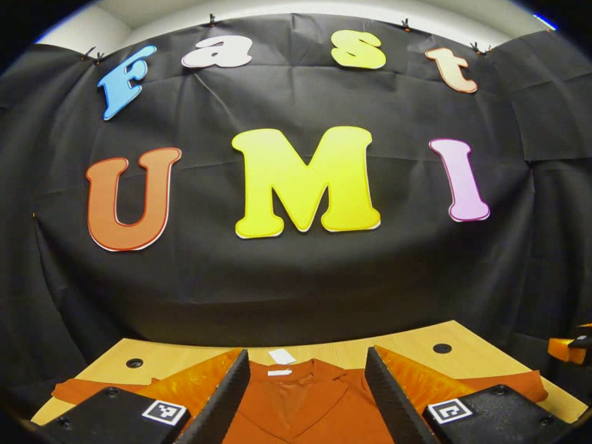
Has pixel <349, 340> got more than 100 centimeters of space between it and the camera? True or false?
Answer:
false
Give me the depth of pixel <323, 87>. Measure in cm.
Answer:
approximately 57.0 centimeters
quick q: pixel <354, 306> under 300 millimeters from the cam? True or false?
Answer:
false
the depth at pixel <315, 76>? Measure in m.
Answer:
approximately 0.572 meters
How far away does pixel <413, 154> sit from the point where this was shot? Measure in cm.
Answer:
approximately 56.4 centimeters
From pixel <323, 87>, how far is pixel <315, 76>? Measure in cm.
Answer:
approximately 5.0 centimeters
